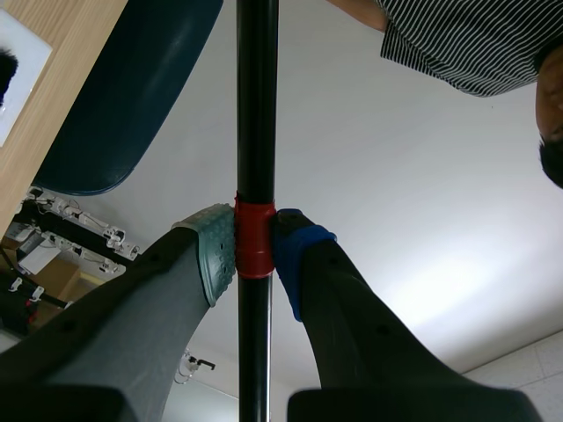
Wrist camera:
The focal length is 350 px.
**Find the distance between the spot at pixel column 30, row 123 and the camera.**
Approximately 365 millimeters

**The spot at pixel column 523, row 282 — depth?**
Approximately 1347 millimeters

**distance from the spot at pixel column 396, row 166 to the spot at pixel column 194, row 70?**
Approximately 747 millimeters

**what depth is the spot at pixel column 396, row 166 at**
Approximately 1169 millimeters

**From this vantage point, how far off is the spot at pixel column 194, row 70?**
Approximately 1135 millimeters

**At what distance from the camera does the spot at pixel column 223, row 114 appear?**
Approximately 1204 millimeters

